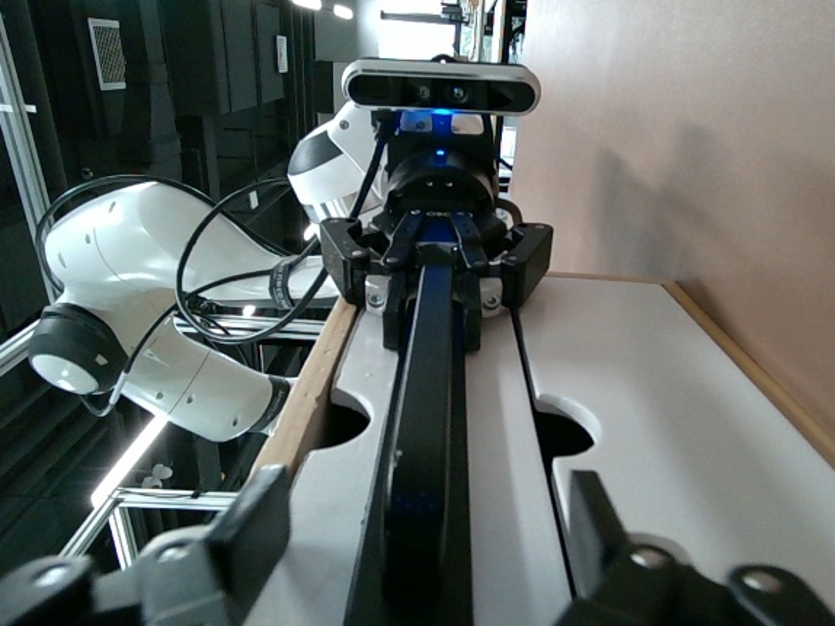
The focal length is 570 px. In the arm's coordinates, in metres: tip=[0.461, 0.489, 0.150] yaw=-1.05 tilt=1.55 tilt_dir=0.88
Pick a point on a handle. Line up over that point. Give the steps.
Handle: pixel (425, 428)
Spot straight below the gripper: (432, 488)
Gap right in the picture ≈ 0.028 m
Gap up in the picture ≈ -0.006 m (as if seen from straight overhead; perspective puts the point's pixel above the landing spot)
Picture right, in the arm's axes = (cos(yaw), sin(yaw)) = (cos(-1.05), sin(-1.05)) = (0.498, -0.867)
Picture up, in the arm's axes = (-sin(yaw), cos(yaw)) = (0.867, 0.498)
Move = gap right × picture right + gap up × picture up = 0.028 × (0.498, -0.867) + (-0.006) × (0.867, 0.498) = (0.009, -0.027) m
Goal = tip + move = (0.461, 0.489) + (0.009, -0.027) = (0.470, 0.462) m
Distance to move = √(0.009² + (-0.027)²) = 0.028 m
Lined up already (within 0.02 m)? 0.028 ≥ 0.02, so no
